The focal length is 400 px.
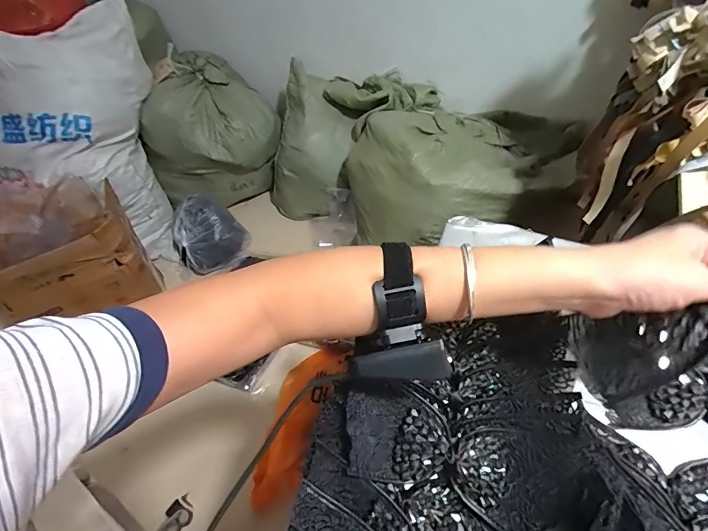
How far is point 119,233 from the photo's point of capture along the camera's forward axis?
1044 mm

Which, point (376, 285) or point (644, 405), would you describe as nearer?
point (376, 285)

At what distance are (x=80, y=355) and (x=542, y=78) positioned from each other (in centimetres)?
140.0

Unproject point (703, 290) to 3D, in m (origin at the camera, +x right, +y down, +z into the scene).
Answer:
(0.230, 0.017, 0.261)

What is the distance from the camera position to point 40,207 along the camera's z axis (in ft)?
3.542

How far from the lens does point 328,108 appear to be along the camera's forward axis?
4.622 ft

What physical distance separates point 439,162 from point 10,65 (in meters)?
1.169

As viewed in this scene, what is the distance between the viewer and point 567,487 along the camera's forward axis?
314 mm

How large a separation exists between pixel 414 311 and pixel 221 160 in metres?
1.283

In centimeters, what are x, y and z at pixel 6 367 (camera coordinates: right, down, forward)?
(-17.0, 5.0, 19.4)

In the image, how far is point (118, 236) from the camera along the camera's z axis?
1.044 meters

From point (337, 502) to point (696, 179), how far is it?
0.642 meters

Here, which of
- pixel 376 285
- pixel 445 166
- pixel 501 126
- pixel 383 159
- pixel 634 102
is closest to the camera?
pixel 376 285

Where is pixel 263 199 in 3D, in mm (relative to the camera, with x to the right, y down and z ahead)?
(-380, -276, 1664)

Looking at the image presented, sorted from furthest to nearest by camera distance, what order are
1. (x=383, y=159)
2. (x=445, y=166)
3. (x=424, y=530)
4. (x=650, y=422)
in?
(x=383, y=159) > (x=445, y=166) > (x=650, y=422) > (x=424, y=530)

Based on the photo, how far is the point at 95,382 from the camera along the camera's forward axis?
0.209 meters

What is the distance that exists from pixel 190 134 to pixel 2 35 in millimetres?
496

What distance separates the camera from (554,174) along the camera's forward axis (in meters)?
1.173

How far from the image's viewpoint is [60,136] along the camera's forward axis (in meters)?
1.138

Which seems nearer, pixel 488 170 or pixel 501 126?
pixel 488 170

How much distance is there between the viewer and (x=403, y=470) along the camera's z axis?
0.344m

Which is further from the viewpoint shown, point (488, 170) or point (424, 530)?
point (488, 170)

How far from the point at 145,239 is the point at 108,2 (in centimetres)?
73.4
